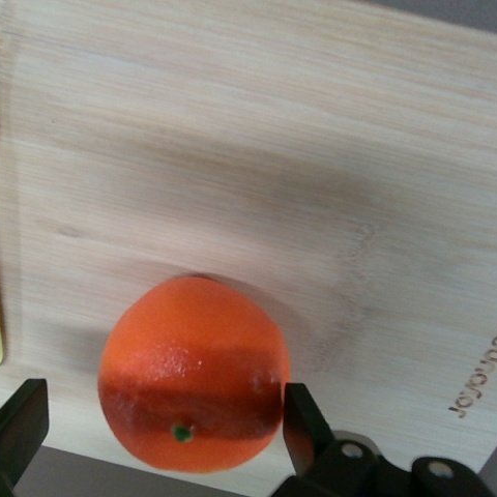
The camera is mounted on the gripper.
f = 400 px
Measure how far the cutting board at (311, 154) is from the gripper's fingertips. approximately 11.5 centimetres
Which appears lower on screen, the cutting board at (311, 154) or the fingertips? the fingertips
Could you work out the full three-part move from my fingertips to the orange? right by 1.1 centimetres, then up by 2.4 centimetres, then back by 2.5 centimetres
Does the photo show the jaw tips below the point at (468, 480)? no
